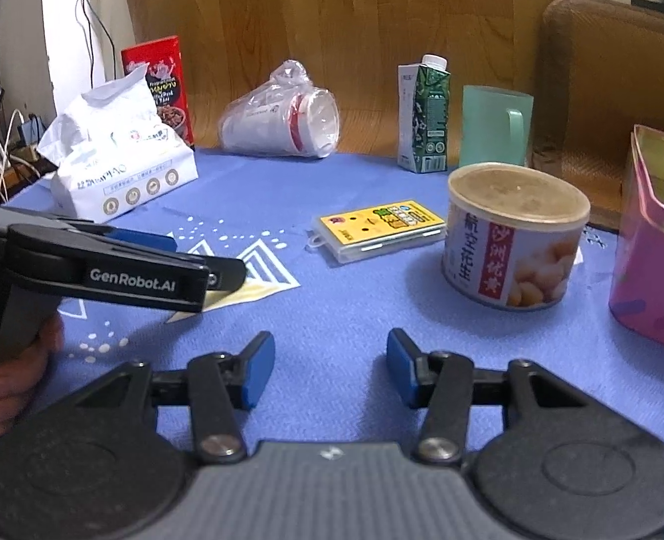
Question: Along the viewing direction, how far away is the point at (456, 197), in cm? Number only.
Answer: 17.7

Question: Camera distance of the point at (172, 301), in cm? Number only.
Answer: 14.3

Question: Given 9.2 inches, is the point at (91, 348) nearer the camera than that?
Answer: yes

